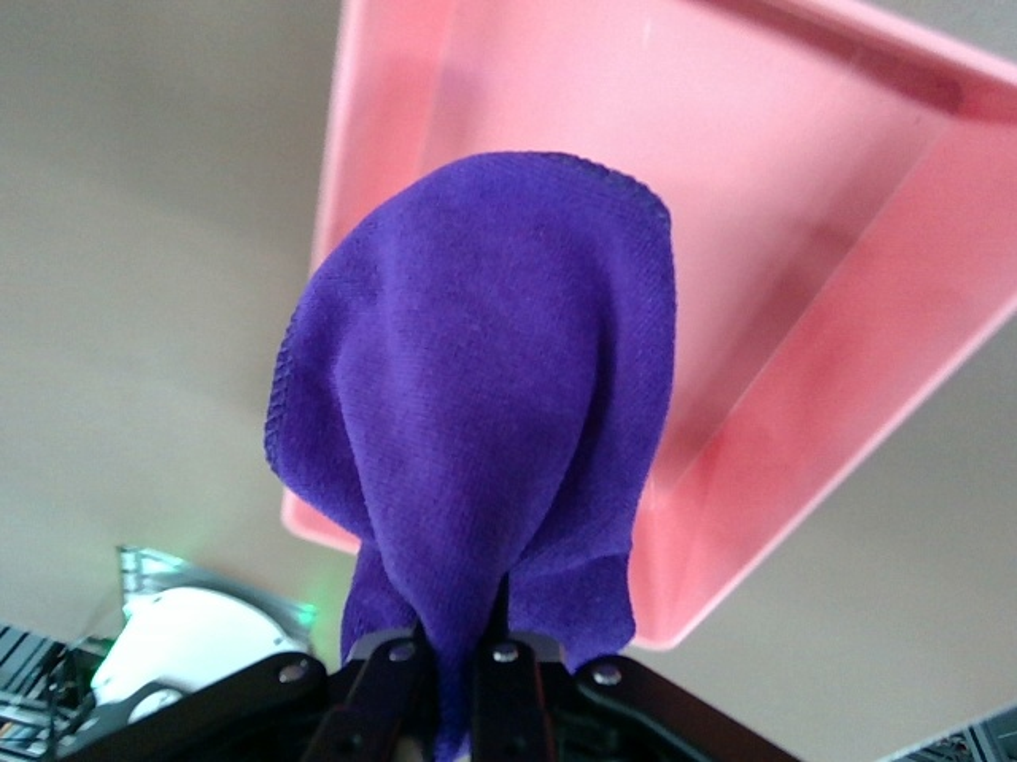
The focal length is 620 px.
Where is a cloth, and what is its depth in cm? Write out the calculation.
Position in the image: (471, 388)
Edges: (432, 641), (507, 152)
Size in pixels = sqrt((507 - 432)^2 + (641 - 152)^2) = 495 px
True size: about 11.0 cm
Distance = focal length * true size / size in pixels = 620 * 11.0 / 495 = 13.8 cm
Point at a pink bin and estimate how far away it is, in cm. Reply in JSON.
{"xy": [823, 143], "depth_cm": 27.7}
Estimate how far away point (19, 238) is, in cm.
37.8
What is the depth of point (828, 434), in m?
0.27
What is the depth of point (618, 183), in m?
0.14
